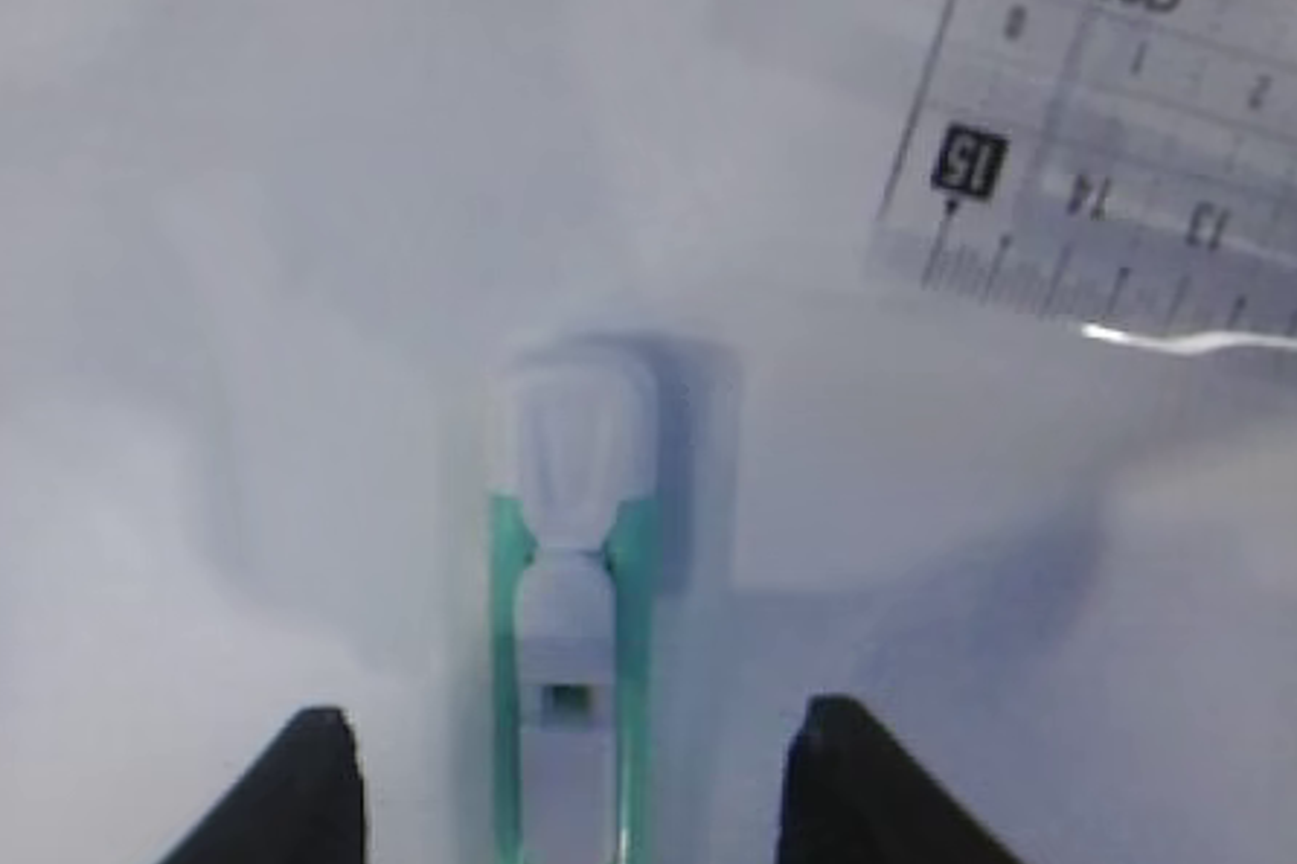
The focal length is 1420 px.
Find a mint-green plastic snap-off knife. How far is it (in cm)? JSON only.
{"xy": [574, 458], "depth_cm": 13.0}
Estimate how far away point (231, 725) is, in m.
0.147
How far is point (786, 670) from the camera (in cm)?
14.2
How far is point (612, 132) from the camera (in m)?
0.130
